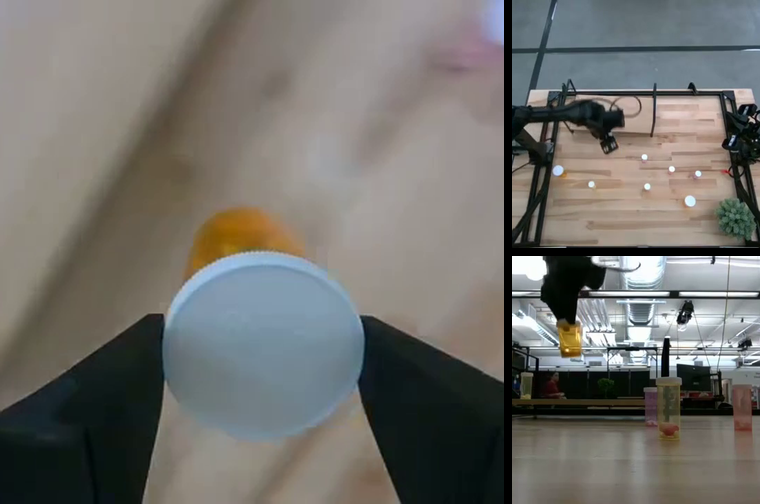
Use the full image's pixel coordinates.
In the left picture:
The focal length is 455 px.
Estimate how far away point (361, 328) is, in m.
0.099
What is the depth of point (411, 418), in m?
0.079
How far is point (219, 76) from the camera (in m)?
0.268
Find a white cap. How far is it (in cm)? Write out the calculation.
Pixel: (261, 341)
Edge pixels: (264, 251), (264, 440)
Size in the image = 440 - 251 = 189 px
True size: about 4.4 cm
Distance from the camera = focal length * true size / size in the image = 455 * 4.4 / 189 = 10.6 cm
